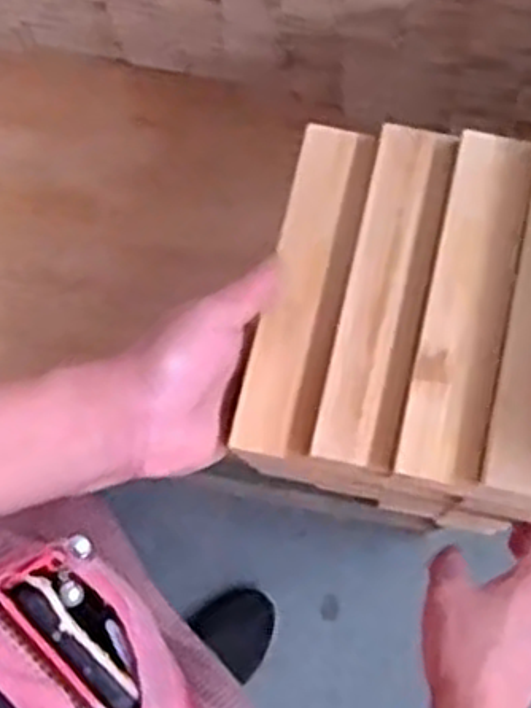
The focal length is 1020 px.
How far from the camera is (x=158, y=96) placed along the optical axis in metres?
0.812

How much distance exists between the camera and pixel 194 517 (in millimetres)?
1382

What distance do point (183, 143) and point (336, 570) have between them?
71.2 cm

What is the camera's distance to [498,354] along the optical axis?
19.46 inches

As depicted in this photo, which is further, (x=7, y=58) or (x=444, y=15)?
(x=7, y=58)

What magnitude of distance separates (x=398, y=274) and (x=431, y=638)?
0.183 meters

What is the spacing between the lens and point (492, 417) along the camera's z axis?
484 mm

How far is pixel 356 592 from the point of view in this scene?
1.323 metres

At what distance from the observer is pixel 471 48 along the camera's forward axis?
638mm

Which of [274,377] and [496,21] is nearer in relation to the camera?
[274,377]

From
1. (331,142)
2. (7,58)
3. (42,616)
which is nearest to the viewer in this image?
(42,616)

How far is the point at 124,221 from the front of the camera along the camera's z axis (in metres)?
0.781

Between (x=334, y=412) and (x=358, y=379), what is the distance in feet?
0.069

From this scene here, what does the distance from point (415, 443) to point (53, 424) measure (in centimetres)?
16.7

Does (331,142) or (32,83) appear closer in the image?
(331,142)

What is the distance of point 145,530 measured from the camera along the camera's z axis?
54.28 inches

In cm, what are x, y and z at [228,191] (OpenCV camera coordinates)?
(-2.8, -12.6, 79.6)

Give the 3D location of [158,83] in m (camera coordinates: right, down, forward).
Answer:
(-0.084, -0.214, 0.813)

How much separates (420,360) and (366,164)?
0.121 metres

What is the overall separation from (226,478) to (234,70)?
510 mm

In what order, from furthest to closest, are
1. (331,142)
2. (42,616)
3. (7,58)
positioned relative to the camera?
(7,58)
(331,142)
(42,616)

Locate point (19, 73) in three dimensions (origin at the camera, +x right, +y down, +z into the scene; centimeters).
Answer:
(-18.8, -21.7, 80.7)

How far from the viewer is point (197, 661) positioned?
0.794 m
